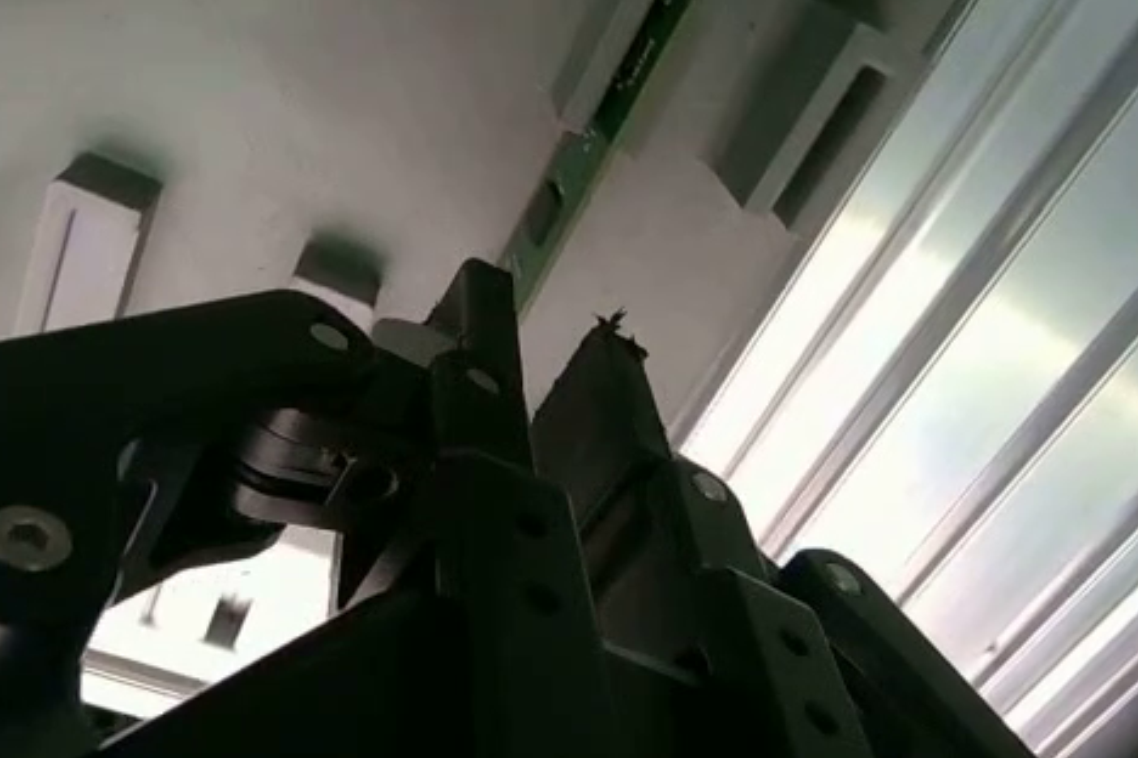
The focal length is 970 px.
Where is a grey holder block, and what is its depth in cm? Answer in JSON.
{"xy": [827, 93], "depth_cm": 15.8}
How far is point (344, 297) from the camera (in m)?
0.19
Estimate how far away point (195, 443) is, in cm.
9.4
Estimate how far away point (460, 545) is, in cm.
8.3
